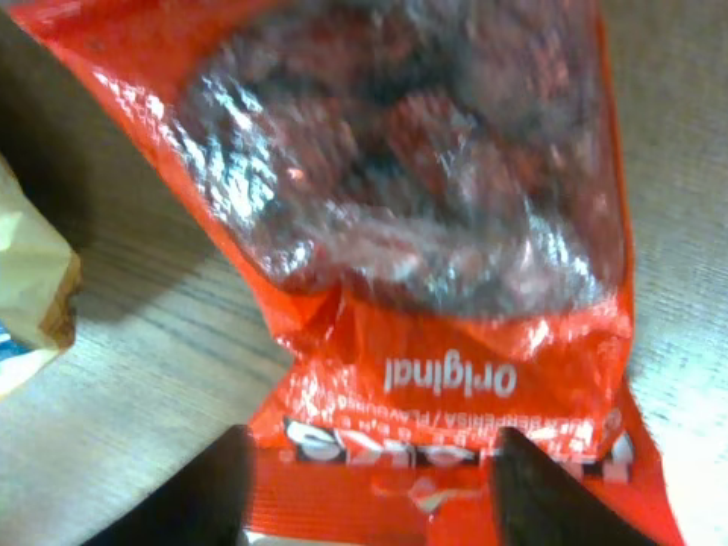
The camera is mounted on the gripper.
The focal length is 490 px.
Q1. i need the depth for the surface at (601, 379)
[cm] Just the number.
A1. 9.7

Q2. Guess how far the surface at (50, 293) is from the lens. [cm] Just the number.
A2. 14.4

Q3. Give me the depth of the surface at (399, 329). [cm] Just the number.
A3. 9.7

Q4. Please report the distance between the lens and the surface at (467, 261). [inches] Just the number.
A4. 3.7

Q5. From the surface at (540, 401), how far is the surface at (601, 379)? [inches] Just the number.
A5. 0.5

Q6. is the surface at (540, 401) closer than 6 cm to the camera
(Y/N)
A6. N

